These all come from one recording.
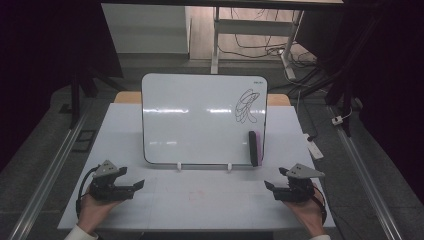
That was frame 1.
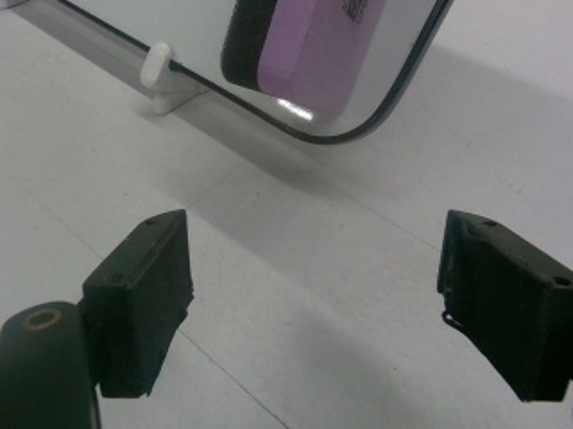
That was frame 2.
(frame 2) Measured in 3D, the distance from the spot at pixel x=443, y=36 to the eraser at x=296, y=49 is 20.4 cm.
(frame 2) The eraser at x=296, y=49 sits 11.2 cm from the camera.
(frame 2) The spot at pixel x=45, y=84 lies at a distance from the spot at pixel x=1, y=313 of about 14.1 cm.
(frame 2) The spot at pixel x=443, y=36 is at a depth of 26.9 cm.
